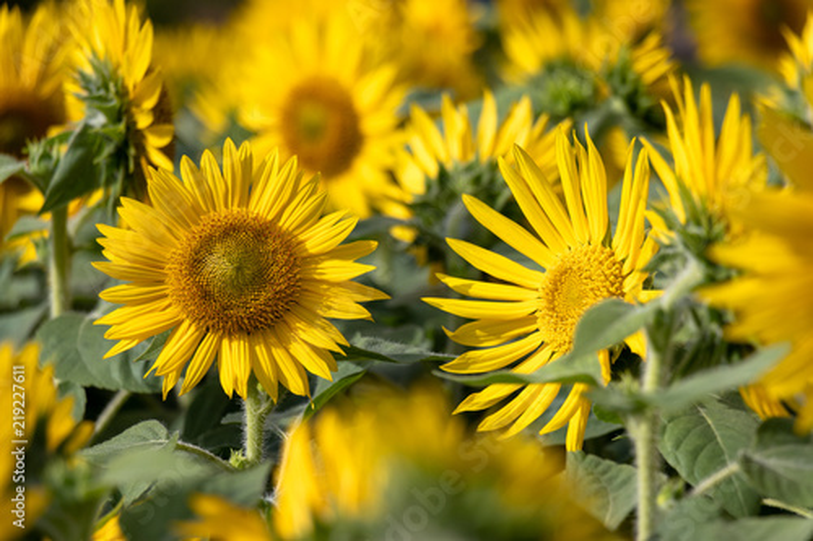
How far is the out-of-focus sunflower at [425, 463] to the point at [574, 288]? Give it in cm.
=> 26.2 centimeters
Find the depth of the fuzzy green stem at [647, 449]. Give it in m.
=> 0.653 meters
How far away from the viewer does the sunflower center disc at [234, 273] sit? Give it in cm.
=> 79.7 centimeters
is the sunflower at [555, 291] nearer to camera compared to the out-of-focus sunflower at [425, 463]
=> No
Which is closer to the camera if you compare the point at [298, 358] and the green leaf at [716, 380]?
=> The green leaf at [716, 380]
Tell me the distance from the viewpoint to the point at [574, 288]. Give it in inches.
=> 30.4 inches
